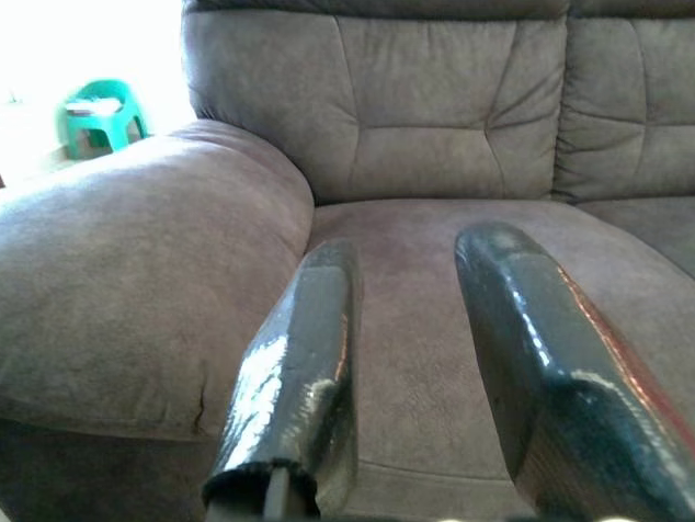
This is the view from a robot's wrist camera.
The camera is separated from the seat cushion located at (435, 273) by 50.2 centimetres.
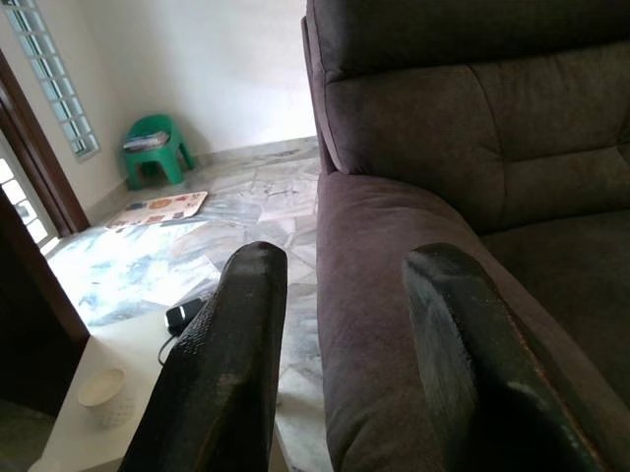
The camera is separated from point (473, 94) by 72.5 centimetres.
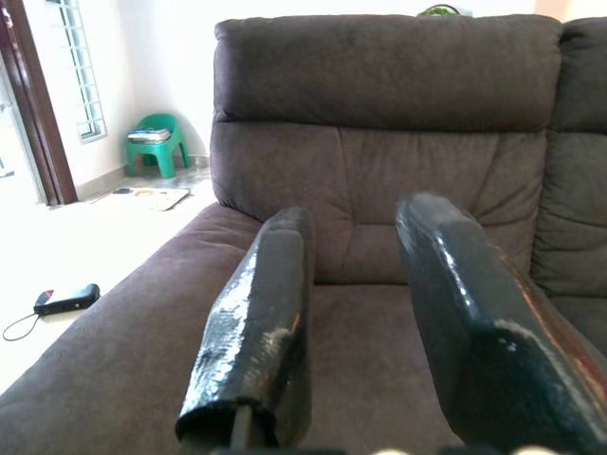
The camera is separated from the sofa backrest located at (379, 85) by 72.9 centimetres.
